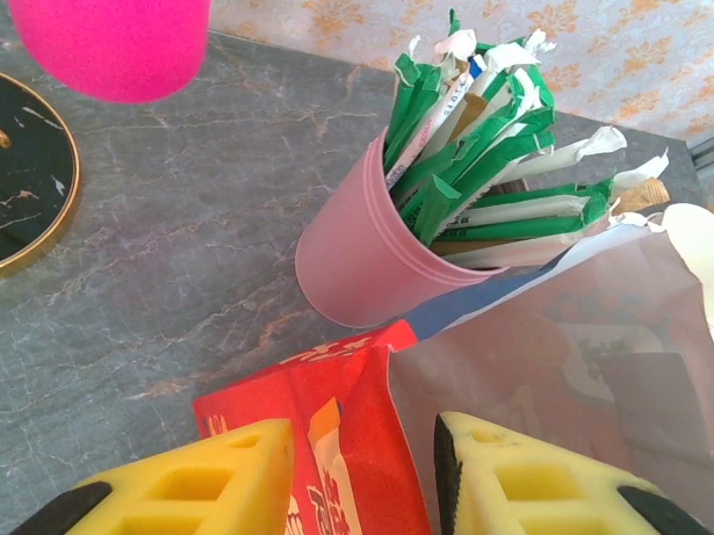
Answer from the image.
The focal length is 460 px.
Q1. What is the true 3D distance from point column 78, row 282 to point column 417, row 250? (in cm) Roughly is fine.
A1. 23

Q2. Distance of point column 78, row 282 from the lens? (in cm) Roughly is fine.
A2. 31

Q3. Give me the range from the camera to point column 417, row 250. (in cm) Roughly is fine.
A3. 24

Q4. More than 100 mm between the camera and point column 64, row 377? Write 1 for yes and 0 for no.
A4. 1

